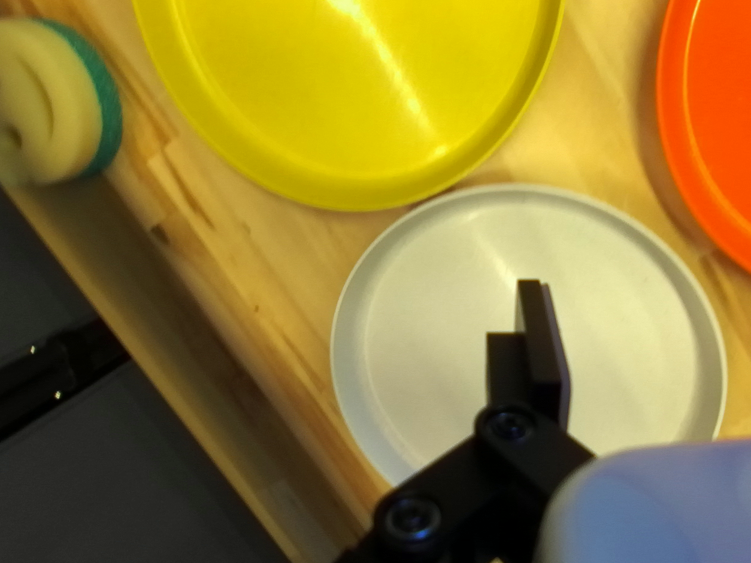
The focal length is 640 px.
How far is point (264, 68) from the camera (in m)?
0.387
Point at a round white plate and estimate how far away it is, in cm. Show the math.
Pixel: (431, 317)
Endpoints: (330, 351), (707, 297)
Apparent span = sqrt((707 - 330)**2 + (351 - 297)**2) = 381 px
Physical span ~ 23.8 cm
Depth = focal length * physical span / apparent span = 640 * 23.8 / 381 = 40.0 cm
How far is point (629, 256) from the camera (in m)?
0.380
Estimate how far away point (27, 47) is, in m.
0.381
